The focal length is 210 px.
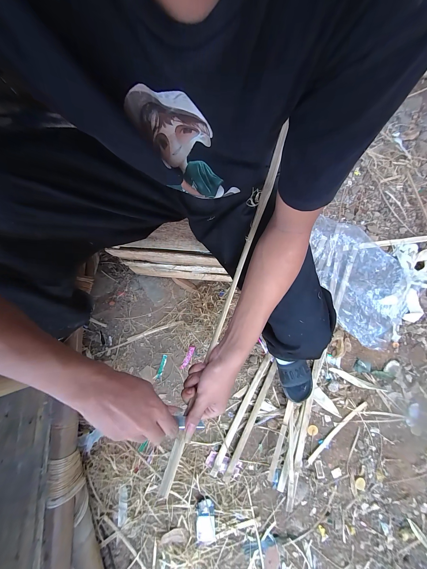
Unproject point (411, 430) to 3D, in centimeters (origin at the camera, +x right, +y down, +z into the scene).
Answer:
(71.0, 52.4, 74.5)

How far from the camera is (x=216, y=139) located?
26.5 centimetres

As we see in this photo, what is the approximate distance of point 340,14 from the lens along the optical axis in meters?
0.129

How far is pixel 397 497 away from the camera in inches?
27.97

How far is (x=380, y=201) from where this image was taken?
0.904 meters

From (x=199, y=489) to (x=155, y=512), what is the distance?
166 millimetres

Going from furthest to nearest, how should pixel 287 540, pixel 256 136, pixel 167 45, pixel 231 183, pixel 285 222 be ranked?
pixel 287 540
pixel 231 183
pixel 285 222
pixel 256 136
pixel 167 45

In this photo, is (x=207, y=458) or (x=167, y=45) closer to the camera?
(x=167, y=45)

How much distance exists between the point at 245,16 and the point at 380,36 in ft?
0.278

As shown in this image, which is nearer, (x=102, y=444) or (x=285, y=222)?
(x=285, y=222)

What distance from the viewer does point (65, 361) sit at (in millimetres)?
242

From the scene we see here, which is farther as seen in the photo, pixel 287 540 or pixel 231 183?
pixel 287 540

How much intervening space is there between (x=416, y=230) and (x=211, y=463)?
123.2cm

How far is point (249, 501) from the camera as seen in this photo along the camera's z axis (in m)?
0.720

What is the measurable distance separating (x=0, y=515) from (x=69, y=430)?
21.2cm

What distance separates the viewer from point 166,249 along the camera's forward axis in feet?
1.761

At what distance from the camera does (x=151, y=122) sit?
244 mm

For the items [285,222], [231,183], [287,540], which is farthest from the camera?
[287,540]

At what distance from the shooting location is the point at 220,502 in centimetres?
70.8

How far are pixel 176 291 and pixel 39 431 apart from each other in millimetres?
546

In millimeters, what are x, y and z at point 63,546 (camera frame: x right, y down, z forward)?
(-350, 610, 485)

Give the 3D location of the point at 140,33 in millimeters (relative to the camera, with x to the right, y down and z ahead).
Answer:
(-52, -179, 148)

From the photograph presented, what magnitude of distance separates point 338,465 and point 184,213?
98.2cm
